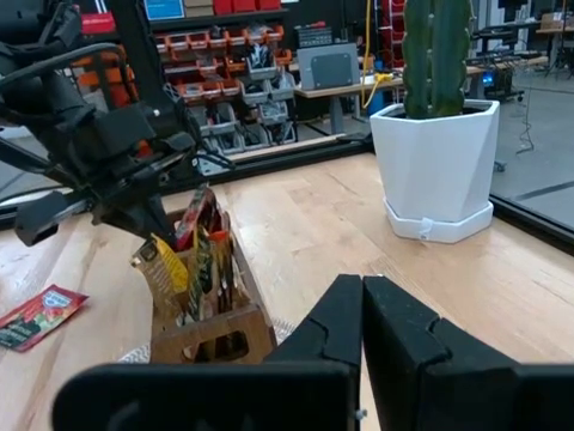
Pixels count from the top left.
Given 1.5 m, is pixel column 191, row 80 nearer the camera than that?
nope
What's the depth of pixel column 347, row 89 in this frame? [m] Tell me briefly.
Depth: 2.18 m.
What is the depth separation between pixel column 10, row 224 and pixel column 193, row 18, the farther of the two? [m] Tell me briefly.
Approximately 1.41 m.
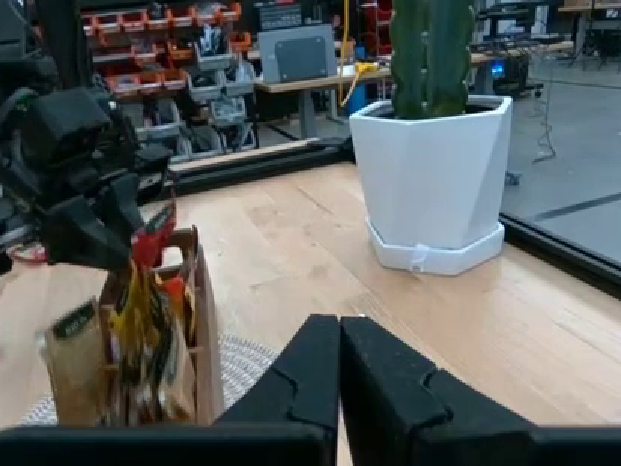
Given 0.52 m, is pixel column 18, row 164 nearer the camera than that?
yep
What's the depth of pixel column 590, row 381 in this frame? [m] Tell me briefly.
Depth: 0.32 m.
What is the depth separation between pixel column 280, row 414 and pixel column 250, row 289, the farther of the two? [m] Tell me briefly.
Approximately 0.39 m.
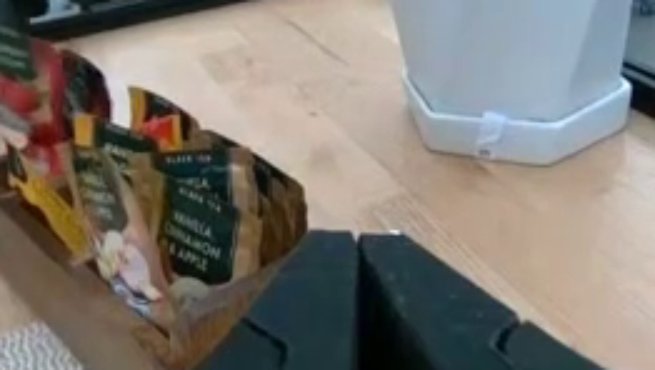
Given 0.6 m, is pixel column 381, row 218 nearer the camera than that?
yep
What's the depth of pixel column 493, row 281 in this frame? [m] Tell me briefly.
Depth: 0.37 m.
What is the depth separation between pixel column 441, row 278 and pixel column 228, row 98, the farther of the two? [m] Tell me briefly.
Approximately 0.47 m.
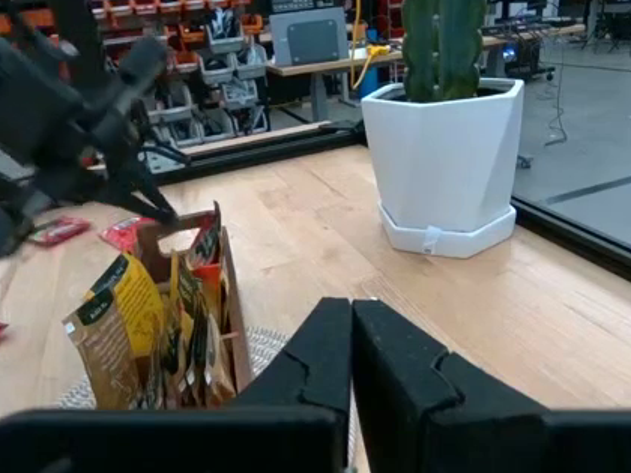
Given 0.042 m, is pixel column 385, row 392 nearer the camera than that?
nope
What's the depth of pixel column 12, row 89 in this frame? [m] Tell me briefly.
Depth: 0.27 m.
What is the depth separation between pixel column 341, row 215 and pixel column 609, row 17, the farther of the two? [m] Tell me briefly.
Approximately 4.00 m.
